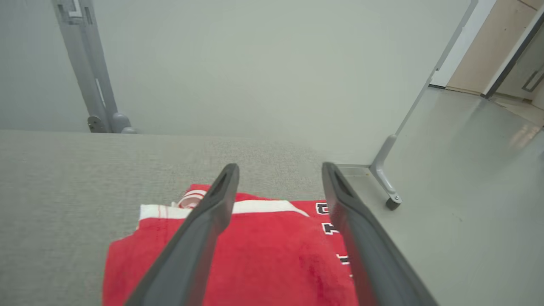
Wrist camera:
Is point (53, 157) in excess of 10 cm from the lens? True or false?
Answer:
true
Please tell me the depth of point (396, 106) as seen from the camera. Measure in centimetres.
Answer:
about 66.6 cm
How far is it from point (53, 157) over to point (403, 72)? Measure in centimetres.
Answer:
about 77.4 cm
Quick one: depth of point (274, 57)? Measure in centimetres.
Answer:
about 53.0 cm
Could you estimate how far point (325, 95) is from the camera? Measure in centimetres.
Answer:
about 61.2 cm
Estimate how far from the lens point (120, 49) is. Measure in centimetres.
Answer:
about 46.4 cm
